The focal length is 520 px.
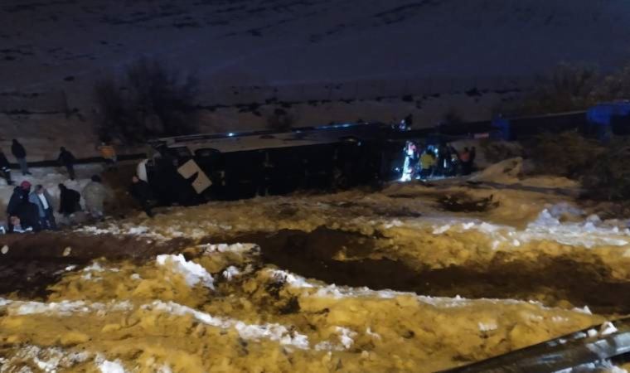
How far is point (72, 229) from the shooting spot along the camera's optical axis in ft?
34.3

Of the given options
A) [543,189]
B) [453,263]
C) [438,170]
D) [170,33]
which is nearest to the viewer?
[453,263]

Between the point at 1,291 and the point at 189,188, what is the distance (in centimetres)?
605

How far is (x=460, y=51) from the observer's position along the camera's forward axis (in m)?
41.0

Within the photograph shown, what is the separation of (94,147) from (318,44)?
23.2 m

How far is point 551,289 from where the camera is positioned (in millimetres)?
6449

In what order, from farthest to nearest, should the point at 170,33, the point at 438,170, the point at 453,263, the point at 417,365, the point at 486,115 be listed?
the point at 170,33
the point at 486,115
the point at 438,170
the point at 453,263
the point at 417,365

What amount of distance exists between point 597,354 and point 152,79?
90.0 feet

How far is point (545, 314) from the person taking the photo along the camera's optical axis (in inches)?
219

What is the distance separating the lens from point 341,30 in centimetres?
4412

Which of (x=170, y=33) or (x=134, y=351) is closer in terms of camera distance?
(x=134, y=351)

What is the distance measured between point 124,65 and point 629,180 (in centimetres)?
3141

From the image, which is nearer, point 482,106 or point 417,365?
point 417,365

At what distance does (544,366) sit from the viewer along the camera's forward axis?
14.4ft

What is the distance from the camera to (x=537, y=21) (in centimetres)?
4631

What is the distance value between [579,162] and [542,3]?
139ft

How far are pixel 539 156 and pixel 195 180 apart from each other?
909cm

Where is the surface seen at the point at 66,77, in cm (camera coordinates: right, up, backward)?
(-1582, 695, -3291)

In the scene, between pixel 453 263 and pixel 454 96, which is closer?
pixel 453 263

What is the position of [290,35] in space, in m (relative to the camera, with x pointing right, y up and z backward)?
(-2.04, 12.63, -43.12)

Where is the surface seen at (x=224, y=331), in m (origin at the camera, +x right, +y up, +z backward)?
(-0.98, -1.55, -5.55)

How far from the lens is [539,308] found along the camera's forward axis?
5770 mm

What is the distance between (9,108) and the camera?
89.4 ft
